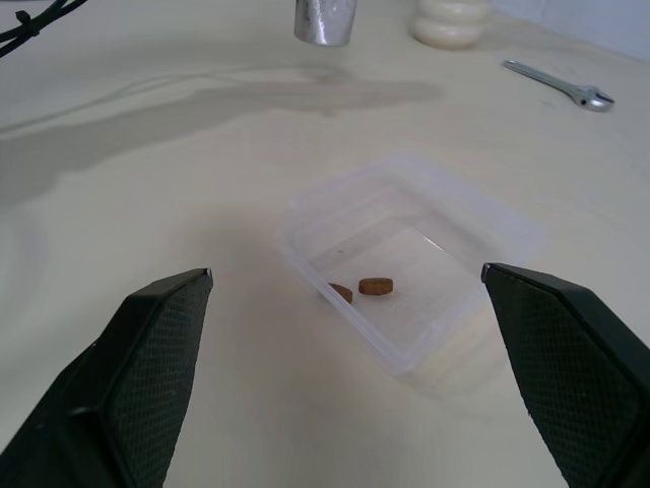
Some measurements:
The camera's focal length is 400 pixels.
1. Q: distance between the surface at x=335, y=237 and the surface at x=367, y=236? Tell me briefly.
The distance of the surface at x=335, y=237 from the surface at x=367, y=236 is about 0.8 in.
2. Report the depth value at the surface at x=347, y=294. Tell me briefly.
The camera sees the surface at x=347, y=294 at a depth of 8.5 in.
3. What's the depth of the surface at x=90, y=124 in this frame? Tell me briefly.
Seen from the camera, the surface at x=90, y=124 lies at a depth of 13.0 in.
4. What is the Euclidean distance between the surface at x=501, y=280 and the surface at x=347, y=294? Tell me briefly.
Going straight from the surface at x=501, y=280 to the surface at x=347, y=294 covers 4.9 in.
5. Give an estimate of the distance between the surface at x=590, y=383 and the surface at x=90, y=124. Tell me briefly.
Taking depth into account, the surface at x=590, y=383 and the surface at x=90, y=124 are 14.8 in apart.
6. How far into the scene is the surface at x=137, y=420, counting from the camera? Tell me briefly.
In camera coordinates, the surface at x=137, y=420 has a depth of 2.5 in.
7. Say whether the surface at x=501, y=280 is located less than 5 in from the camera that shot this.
yes
